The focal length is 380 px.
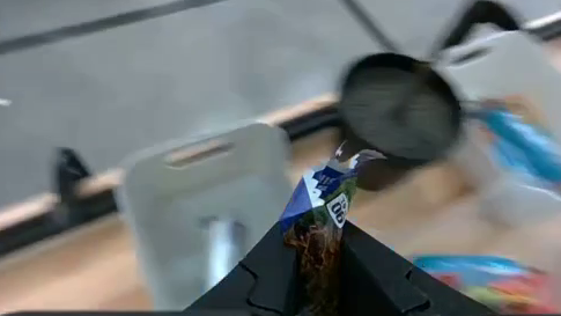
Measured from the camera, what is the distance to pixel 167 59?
1515 millimetres

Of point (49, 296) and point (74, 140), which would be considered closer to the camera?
point (49, 296)

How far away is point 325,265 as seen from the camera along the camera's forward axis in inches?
3.51

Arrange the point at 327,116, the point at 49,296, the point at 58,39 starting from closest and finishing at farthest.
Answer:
the point at 49,296, the point at 327,116, the point at 58,39

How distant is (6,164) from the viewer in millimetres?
1214

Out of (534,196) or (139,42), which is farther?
(139,42)

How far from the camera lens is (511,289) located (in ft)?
1.01

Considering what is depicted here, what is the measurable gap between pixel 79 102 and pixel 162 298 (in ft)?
4.15

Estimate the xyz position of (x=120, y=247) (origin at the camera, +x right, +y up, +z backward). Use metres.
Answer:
(-0.144, -0.080, -0.336)

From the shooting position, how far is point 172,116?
1.39 metres

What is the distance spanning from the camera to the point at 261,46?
1.61 meters

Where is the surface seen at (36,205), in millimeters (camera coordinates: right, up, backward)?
(-216, -42, -332)

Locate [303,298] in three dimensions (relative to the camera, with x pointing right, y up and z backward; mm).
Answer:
(6, -35, -91)

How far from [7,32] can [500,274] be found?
1.82 m

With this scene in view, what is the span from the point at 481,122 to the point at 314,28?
1409 millimetres

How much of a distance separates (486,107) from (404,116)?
142 mm

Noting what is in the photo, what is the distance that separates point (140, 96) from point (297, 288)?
4.750 feet

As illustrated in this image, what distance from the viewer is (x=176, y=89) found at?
4.752 feet

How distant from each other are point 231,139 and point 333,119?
5.60 inches

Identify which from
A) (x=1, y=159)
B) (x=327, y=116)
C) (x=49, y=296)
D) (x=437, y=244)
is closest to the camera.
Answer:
(x=49, y=296)

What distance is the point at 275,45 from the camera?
163.0 cm

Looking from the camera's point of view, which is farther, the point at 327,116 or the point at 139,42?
the point at 139,42

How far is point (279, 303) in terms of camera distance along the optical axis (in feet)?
0.20
